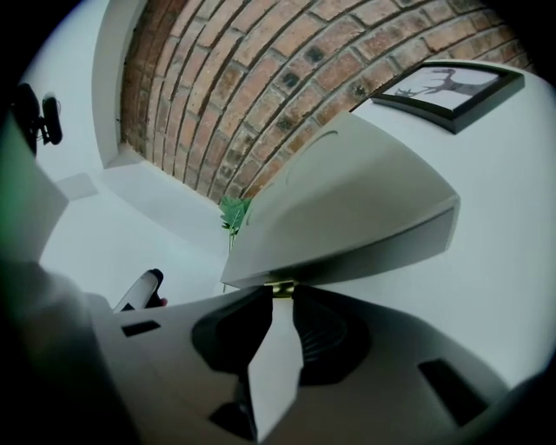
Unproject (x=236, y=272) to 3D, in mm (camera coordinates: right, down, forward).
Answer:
(-55, 60, 144)

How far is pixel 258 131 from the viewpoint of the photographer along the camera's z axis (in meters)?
0.299

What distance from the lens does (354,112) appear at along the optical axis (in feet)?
0.695

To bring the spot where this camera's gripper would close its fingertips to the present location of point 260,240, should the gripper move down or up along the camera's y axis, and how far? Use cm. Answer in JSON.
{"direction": "up", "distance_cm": 3.3}

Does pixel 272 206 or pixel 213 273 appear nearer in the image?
pixel 272 206

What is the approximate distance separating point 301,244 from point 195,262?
475mm

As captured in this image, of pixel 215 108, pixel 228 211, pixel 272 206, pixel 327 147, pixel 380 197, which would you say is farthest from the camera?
pixel 228 211

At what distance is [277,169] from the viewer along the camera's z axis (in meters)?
0.377

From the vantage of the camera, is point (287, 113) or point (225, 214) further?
point (225, 214)

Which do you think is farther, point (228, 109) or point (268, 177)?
point (268, 177)

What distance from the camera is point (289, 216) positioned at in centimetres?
11.7

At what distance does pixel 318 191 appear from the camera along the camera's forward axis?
0.346ft

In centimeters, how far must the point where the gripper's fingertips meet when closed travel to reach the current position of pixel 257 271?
1.9

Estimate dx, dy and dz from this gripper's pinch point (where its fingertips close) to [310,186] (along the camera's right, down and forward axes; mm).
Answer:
(32, -85, 9)

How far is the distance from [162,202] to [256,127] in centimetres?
44.0

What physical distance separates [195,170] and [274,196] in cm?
43.1

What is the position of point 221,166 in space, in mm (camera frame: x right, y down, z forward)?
(-205, -182, 390)

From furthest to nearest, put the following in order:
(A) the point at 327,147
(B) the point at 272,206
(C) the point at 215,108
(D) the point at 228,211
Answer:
1. (D) the point at 228,211
2. (C) the point at 215,108
3. (B) the point at 272,206
4. (A) the point at 327,147

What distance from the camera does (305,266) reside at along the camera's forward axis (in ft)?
0.287

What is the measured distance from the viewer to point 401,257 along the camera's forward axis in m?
0.052

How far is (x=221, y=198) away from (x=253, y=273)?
47.0cm

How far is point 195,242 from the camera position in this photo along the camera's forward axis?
0.429 meters

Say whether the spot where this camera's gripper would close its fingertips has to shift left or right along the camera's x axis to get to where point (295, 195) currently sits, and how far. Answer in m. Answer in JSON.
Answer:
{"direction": "right", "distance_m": 0.019}

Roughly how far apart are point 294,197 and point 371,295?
0.101m

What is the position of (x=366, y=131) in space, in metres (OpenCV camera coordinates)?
(0.061, -0.066, 0.075)

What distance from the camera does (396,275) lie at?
6.3 cm

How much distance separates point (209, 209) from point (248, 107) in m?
0.409
